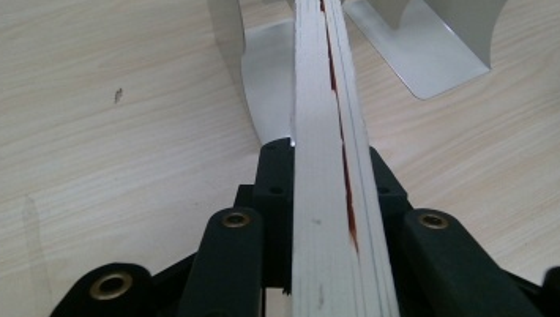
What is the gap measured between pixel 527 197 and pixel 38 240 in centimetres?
36.4

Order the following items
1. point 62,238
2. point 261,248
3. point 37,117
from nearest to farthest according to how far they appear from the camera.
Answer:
point 261,248
point 62,238
point 37,117

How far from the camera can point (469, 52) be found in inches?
12.86

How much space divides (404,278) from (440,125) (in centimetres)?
25.1

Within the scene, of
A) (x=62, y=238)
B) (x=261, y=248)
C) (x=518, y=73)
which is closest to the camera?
(x=261, y=248)

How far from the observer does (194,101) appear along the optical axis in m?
0.30

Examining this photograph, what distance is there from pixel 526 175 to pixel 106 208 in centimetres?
32.7

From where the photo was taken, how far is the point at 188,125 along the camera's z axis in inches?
11.27

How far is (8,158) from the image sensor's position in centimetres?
27.1

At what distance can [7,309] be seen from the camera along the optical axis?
0.22 m

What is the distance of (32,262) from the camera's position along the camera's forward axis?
236mm

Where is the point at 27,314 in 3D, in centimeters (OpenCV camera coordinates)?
(-16.1, 9.9, 22.2)

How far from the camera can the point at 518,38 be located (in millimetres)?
339

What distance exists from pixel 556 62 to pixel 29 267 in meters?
0.48

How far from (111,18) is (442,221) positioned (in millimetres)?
369

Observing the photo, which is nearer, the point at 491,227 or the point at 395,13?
the point at 491,227

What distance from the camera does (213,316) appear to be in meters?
0.05

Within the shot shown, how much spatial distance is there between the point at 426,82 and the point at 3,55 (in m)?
0.39

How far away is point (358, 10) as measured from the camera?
0.35 meters

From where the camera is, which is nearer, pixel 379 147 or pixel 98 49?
pixel 379 147

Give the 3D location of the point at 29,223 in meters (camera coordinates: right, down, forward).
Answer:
(-0.179, 0.046, 0.248)

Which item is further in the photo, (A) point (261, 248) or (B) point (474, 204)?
(B) point (474, 204)

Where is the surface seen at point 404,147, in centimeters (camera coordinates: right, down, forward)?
(10.3, -0.9, 28.0)
